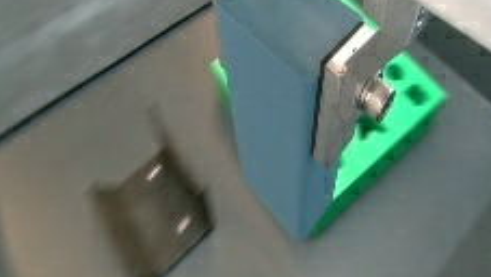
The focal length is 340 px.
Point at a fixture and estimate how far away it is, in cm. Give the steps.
Pixel: (156, 210)
Endpoints: (131, 175), (181, 261)
Apparent size = sqrt((181 - 131)**2 + (261 - 175)**2) = 99 px
True size ~ 12.0 cm
Distance from the camera = focal length * true size / apparent size = 340 * 12.0 / 99 = 41.2 cm
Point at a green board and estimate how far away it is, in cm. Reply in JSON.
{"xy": [394, 120], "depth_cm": 43.5}
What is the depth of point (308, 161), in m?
0.14
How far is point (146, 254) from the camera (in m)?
0.41
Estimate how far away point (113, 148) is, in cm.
48.6
